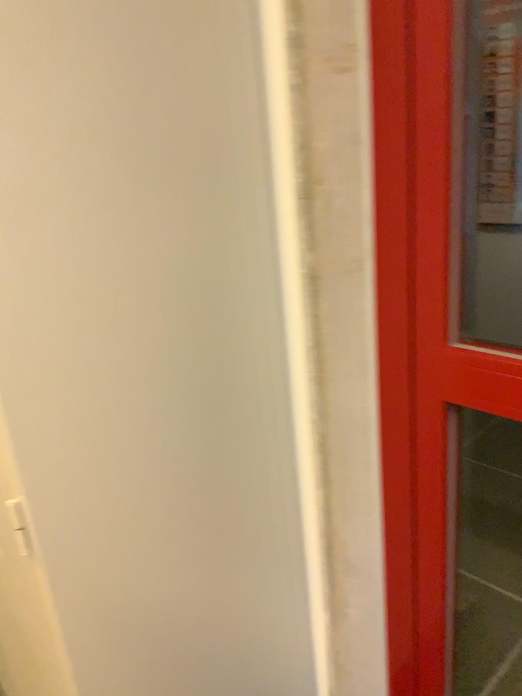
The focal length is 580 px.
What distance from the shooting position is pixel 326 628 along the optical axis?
123 cm

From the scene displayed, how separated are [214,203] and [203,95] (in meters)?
0.16

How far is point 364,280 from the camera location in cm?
98

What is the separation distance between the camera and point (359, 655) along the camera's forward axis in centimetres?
127

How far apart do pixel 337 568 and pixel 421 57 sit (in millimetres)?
934

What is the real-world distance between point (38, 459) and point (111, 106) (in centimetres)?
49

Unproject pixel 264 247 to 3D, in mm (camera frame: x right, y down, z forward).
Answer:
(7, -159, 986)

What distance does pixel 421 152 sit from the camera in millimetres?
849

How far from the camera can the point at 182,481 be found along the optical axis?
0.95m

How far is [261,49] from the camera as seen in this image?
910 mm

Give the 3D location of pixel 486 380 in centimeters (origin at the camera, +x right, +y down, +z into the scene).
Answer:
(35, 6, 89)

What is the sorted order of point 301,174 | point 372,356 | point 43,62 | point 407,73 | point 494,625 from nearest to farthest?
point 43,62 < point 407,73 < point 301,174 < point 372,356 < point 494,625

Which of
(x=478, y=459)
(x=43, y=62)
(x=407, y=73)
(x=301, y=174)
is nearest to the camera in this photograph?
(x=43, y=62)

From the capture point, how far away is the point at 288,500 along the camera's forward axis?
3.85 ft

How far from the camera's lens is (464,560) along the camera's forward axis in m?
2.00

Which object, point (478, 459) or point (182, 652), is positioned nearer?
point (182, 652)

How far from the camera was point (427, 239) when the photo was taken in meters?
0.90

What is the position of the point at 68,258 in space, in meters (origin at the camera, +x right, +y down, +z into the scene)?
(-0.26, -0.11, 0.77)

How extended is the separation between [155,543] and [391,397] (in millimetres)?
468

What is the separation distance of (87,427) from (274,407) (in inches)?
14.7

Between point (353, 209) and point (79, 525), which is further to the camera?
point (353, 209)

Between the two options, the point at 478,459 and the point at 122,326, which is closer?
the point at 122,326

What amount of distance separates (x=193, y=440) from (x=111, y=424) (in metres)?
0.16
